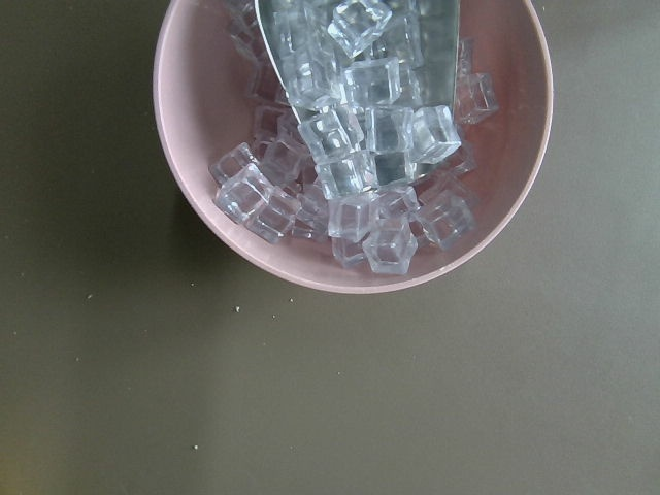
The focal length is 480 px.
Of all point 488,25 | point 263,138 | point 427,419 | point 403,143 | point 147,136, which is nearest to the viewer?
point 403,143

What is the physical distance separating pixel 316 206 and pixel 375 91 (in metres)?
0.07

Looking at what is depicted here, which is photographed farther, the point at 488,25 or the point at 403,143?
the point at 488,25

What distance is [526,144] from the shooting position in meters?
0.26

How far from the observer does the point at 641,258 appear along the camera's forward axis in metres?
0.35

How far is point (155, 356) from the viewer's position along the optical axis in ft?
1.07

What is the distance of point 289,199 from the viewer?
27.5cm

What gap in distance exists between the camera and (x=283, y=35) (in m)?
0.24

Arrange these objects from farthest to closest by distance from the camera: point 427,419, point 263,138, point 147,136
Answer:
point 427,419
point 147,136
point 263,138

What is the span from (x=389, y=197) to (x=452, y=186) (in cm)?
4.0

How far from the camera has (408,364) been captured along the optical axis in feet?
1.12

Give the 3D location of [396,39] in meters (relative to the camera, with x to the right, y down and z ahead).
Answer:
(0.033, -0.105, 0.243)

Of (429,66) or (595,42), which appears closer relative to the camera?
(429,66)

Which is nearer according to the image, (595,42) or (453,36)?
(453,36)

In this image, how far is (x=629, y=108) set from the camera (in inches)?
13.79

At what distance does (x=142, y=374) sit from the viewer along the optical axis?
0.33 metres

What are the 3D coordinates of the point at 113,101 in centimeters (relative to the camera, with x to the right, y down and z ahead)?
(-14.6, -9.7, 32.0)

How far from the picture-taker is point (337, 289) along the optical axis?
238 millimetres

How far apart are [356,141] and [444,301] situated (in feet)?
0.49

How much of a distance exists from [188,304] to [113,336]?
0.176 ft

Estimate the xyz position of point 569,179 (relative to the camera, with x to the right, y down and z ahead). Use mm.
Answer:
(174, -48, 348)

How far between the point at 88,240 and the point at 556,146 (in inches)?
13.18

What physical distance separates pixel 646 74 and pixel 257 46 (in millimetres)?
285
